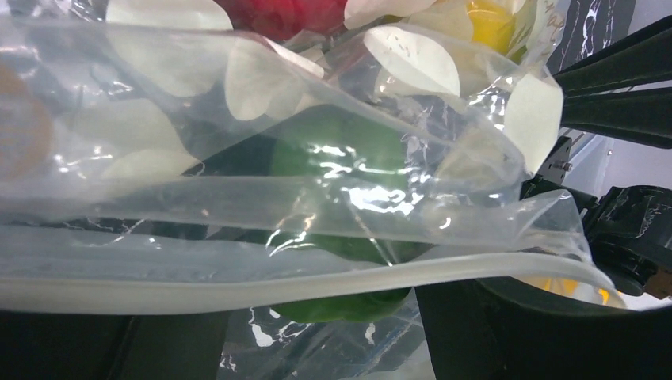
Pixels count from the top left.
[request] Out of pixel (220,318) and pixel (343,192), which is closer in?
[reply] pixel (343,192)
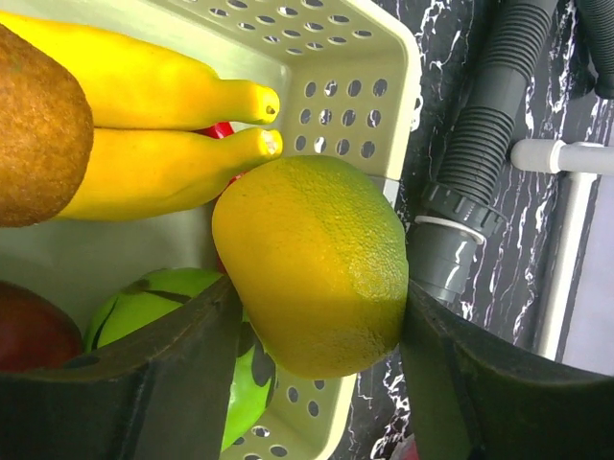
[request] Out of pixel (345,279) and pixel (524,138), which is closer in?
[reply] pixel (345,279)
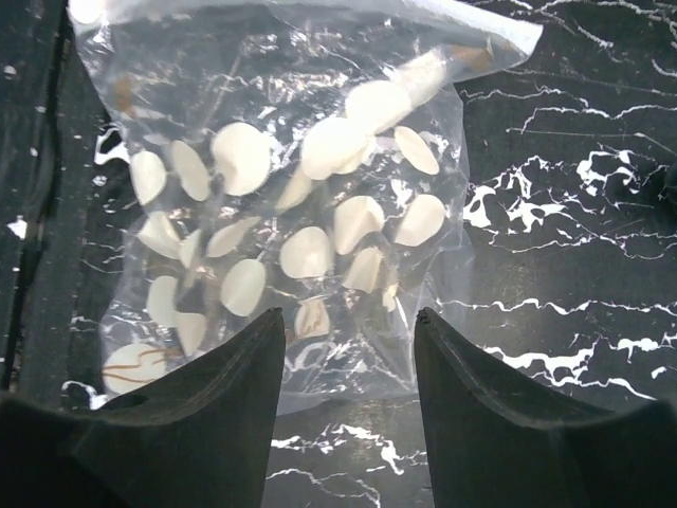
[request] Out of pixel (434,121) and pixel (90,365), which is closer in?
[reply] pixel (434,121)
